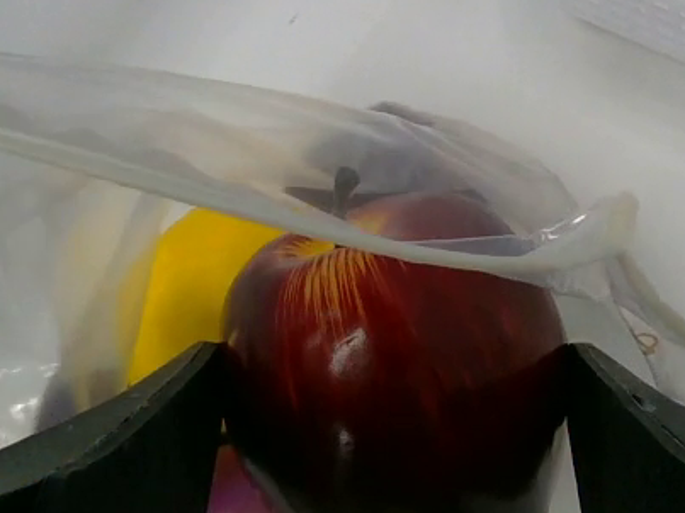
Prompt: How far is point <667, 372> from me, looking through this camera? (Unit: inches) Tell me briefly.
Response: Along the camera's viewing axis, point <667, 372> is 9.5 inches out.

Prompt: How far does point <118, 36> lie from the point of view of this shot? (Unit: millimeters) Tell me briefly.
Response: Looking through the camera, point <118, 36> is about 399 millimeters away.

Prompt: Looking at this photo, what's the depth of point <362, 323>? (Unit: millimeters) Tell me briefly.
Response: The camera sees point <362, 323> at a depth of 117 millimeters.

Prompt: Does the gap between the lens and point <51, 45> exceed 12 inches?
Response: Yes

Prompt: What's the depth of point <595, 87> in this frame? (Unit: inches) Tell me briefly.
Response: Looking through the camera, point <595, 87> is about 11.2 inches away.

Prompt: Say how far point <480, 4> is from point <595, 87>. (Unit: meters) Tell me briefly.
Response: Taking depth into account, point <480, 4> and point <595, 87> are 0.073 meters apart.

